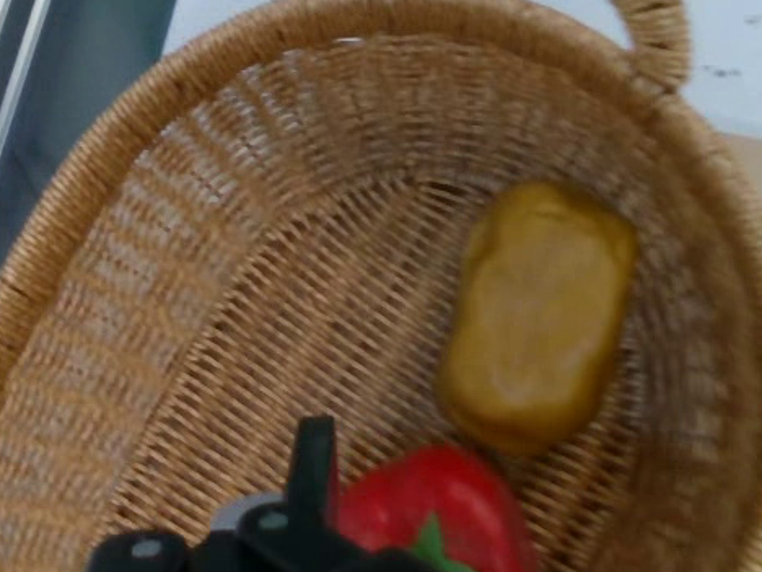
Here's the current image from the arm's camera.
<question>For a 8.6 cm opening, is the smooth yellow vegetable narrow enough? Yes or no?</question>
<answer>yes</answer>
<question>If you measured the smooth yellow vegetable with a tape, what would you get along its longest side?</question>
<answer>about 8.5 cm</answer>
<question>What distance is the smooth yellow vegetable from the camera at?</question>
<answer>about 30.9 cm</answer>
